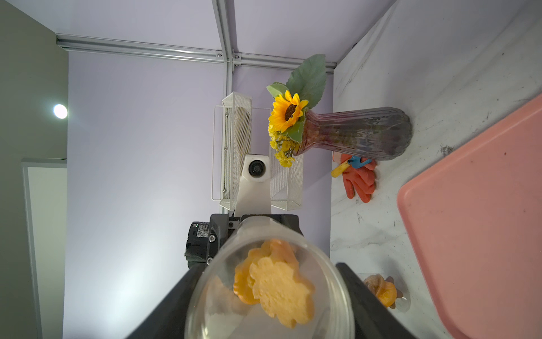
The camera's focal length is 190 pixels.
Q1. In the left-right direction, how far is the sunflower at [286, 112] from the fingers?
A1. right by 1.3 in

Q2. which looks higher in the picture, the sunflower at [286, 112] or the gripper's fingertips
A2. the sunflower at [286, 112]

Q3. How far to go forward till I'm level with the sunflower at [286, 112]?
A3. 11.4 in

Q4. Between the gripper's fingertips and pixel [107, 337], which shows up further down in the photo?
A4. pixel [107, 337]

